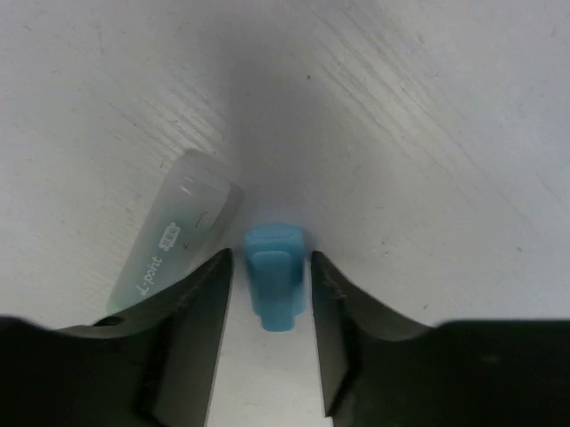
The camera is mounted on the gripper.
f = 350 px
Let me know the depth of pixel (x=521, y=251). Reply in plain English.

Along the camera's viewing axis, pixel (x=521, y=251) is 5.9 inches out.

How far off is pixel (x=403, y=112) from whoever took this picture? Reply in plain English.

The z-distance from the camera to pixel (x=403, y=112) is 4.9 inches.

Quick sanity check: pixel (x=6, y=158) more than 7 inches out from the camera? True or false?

False

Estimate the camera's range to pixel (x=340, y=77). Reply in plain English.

The camera sees pixel (x=340, y=77) at a depth of 4.6 inches.

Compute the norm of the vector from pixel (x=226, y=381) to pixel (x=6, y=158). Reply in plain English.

The estimated distance from pixel (x=6, y=158) to pixel (x=226, y=381) is 5.8 inches.

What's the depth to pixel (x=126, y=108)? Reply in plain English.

From the viewpoint of this photo, pixel (x=126, y=108) is 4.8 inches away.

